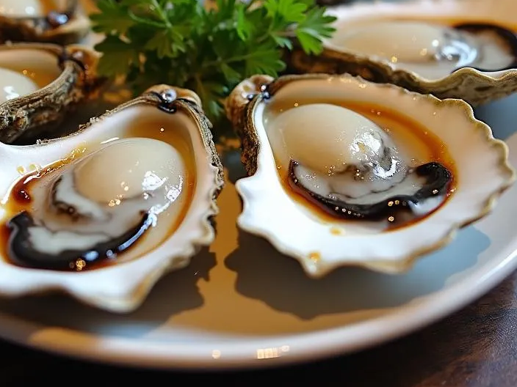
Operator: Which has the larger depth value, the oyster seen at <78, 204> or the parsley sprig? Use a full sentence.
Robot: When the oyster seen at <78, 204> and the parsley sprig are compared by camera distance, the farther is the parsley sprig.
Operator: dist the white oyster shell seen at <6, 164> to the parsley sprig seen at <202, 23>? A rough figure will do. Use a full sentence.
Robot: In the real scene, the white oyster shell seen at <6, 164> and the parsley sprig seen at <202, 23> are separated by 0.08 meters, point to point.
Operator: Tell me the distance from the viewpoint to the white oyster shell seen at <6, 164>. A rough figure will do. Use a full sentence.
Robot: The camera sees the white oyster shell seen at <6, 164> at a depth of 0.35 meters.
